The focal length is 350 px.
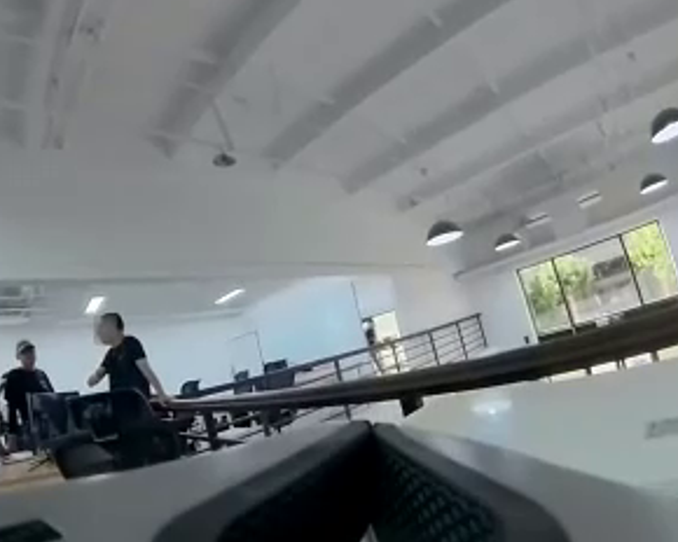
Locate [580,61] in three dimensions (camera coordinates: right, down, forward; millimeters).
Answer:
(2721, -2403, 3084)

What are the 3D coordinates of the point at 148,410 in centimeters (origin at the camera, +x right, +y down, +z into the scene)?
(-73.9, 53.5, 125.4)

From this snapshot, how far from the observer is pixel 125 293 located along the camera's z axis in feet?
15.109

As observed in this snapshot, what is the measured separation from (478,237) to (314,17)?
4.460 metres

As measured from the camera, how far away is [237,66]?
2676 mm

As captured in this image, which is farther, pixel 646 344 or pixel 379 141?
pixel 379 141

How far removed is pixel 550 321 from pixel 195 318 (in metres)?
5.594

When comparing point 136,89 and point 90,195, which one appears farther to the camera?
point 90,195

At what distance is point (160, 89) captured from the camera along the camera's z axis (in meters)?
2.879

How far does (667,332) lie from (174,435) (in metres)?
1.566

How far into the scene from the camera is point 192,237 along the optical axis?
4.063 meters

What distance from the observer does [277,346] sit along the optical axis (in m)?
5.279

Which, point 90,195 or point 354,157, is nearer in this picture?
point 90,195

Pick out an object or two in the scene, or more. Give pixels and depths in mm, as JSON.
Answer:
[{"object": "toaster oven", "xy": [658, 424], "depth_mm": 184}]

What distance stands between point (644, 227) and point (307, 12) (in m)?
5.655

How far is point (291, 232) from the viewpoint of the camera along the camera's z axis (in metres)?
4.879

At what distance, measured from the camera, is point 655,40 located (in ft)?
8.743

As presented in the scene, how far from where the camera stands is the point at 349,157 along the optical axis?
4.889 m
